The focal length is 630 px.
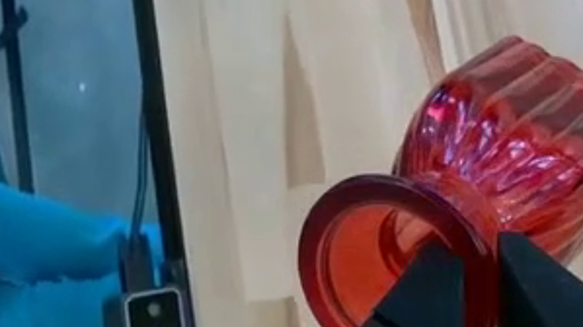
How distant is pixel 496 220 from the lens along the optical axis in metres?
0.112

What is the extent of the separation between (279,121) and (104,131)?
156.5 cm

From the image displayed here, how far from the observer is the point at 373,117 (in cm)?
39.1

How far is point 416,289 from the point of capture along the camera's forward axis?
81 mm

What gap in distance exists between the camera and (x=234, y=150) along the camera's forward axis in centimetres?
46.0

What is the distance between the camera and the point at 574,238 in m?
0.131

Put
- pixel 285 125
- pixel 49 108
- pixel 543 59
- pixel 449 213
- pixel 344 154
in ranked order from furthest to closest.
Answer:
pixel 49 108, pixel 285 125, pixel 344 154, pixel 543 59, pixel 449 213

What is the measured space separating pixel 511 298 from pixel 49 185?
83.43 inches

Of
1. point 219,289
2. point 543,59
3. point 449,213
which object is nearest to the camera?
point 449,213

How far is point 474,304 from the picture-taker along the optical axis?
3.63 inches

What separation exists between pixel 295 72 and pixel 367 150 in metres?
0.077

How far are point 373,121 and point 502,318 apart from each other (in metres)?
0.309

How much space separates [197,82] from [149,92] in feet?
0.170

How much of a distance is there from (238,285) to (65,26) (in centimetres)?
177.4

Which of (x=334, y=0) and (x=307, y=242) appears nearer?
(x=307, y=242)

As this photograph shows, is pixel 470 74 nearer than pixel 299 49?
Yes

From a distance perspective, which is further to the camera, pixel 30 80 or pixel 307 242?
pixel 30 80

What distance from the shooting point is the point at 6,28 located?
2.227 meters

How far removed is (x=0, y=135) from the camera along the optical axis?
2.210m

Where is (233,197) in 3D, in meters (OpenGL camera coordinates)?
(-0.038, -0.024, -0.461)

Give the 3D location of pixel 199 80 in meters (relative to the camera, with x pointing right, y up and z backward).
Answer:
(-0.064, 0.061, -0.483)

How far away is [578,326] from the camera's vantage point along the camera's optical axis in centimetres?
6.7

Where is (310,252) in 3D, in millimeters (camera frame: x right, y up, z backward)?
(4, -16, -117)
